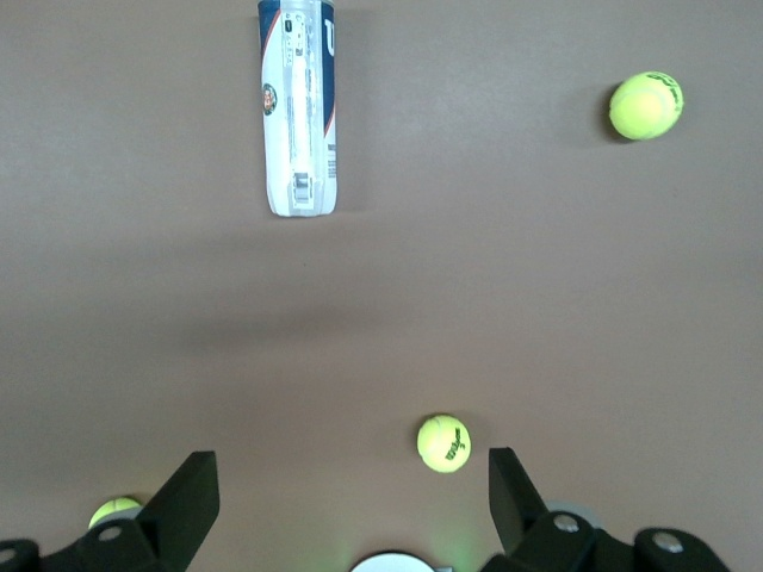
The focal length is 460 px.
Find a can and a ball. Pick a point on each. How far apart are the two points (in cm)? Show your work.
Can: pixel (295, 26), depth ≈ 42.5 cm
Ball: pixel (647, 101), depth ≈ 46.3 cm
Offset in the image plane ≈ 35.4 cm
Depth offset = 46.3 − 42.5 = 3.8 cm
Distance = √(offset in the image plane² + depth offset²) = √(35.4² + 3.8²) = 35.6 cm
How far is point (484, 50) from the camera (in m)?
0.498
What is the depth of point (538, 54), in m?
0.498
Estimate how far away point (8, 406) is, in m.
0.617
